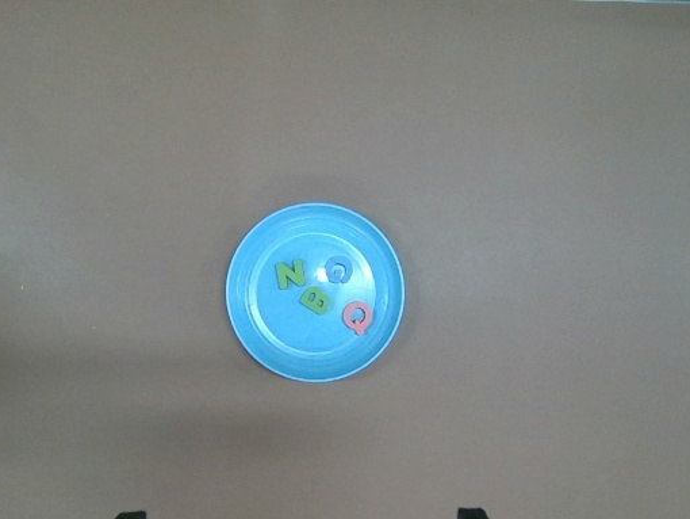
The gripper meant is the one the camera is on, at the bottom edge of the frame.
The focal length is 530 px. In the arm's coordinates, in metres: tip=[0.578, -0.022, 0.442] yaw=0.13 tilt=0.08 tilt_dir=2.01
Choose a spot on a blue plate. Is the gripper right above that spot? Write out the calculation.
Blue plate: pixel (268, 339)
Spot straight below the gripper: (333, 363)
Gap right in the image ≈ -0.074 m
Gap up in the image ≈ 0.028 m
Image right, in the arm's axes = (cos(yaw), sin(yaw)) = (cos(0.13), sin(0.13)) = (0.992, 0.130)
Image up, in the arm's axes = (-sin(yaw), cos(yaw)) = (-0.130, 0.992)
Move = gap right × image right + gap up × image up = -0.074 × (0.992, 0.130) + 0.028 × (-0.130, 0.992) = (-0.077, 0.018) m
Goal = tip + move = (0.578, -0.022) + (-0.077, 0.018) = (0.501, -0.004) m
Length of the move = √((-0.077)² + 0.018²) = 0.079 m
Lined up (within 0.02 m)? 0.079 ≥ 0.02, so no
